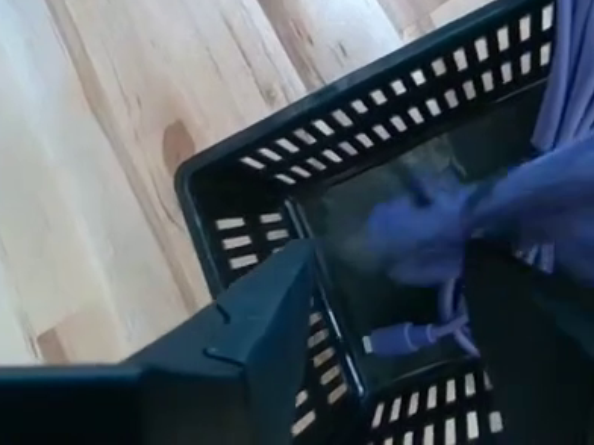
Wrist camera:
Robot, is the black basket near (288,182) under 4 cm from your finger tips?
Answer: No
Relative to the gripper's current aim, how far over and up or down is the plug near (396,339), in centimeters?
Answer: Right by 1 cm, down by 6 cm
Along the approach axis, how far is the plug near (396,339) ahead of the jaws, in centimeters?
Answer: 4 cm
